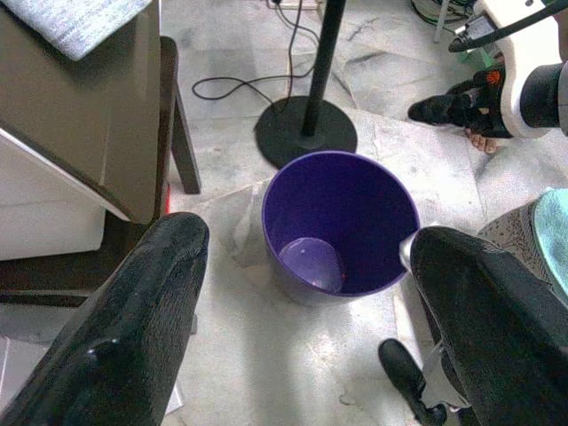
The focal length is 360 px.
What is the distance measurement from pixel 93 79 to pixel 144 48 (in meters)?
0.125

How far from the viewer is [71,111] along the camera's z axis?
0.219 metres

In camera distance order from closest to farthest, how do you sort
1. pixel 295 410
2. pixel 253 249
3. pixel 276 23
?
pixel 295 410
pixel 253 249
pixel 276 23

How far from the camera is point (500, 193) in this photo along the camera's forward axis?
1042 mm

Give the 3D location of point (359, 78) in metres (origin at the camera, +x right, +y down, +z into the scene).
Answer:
(0.240, -0.459, 1.167)

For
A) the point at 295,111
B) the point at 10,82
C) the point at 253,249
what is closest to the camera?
the point at 10,82

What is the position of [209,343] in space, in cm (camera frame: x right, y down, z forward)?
(-16.7, 27.0, 77.0)

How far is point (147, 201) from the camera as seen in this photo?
312mm

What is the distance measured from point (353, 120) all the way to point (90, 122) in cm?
94.5

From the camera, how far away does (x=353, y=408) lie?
74.9 cm

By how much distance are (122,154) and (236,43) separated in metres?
1.032

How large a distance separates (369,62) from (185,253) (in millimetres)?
1281

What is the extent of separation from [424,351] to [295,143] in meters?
0.617

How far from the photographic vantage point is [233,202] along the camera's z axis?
91.9 centimetres

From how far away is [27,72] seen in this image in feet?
0.618

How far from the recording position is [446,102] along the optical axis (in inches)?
12.93

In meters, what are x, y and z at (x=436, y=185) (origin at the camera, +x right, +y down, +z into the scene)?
(0.431, -0.096, 1.029)

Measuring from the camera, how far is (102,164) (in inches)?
9.72

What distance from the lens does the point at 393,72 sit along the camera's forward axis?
119.7 centimetres

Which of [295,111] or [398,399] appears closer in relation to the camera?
[398,399]

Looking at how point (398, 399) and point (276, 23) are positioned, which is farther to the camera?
point (276, 23)

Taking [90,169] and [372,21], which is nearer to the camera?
[90,169]
